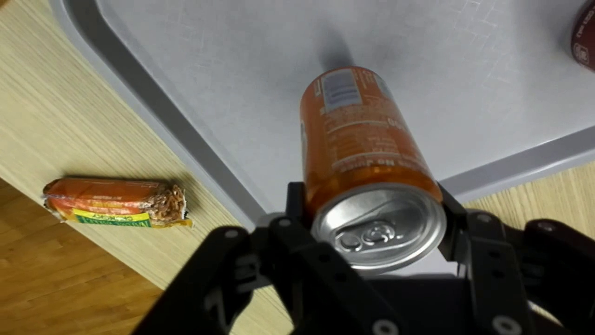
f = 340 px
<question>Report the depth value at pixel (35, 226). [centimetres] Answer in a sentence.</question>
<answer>The depth is 143.7 cm.</answer>
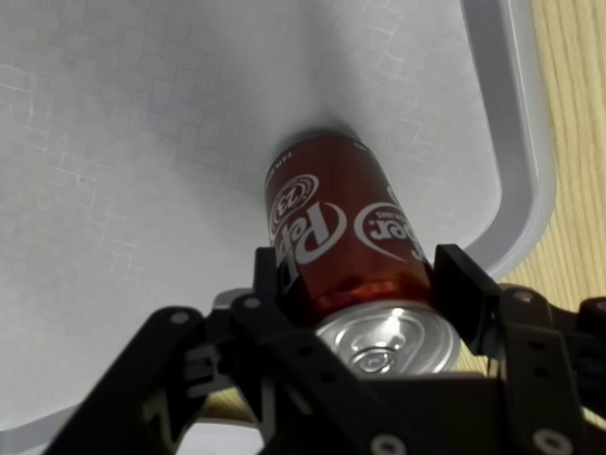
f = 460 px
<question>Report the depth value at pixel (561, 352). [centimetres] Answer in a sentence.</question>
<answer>The depth is 10.0 cm.</answer>
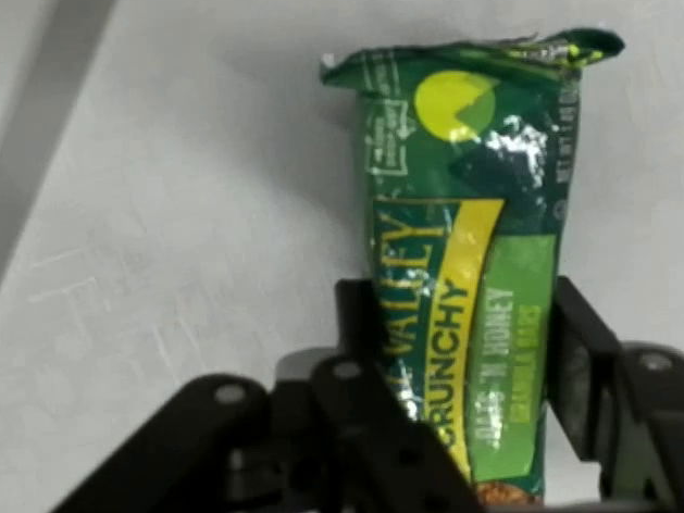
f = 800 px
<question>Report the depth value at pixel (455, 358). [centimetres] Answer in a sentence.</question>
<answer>The depth is 15.3 cm.</answer>
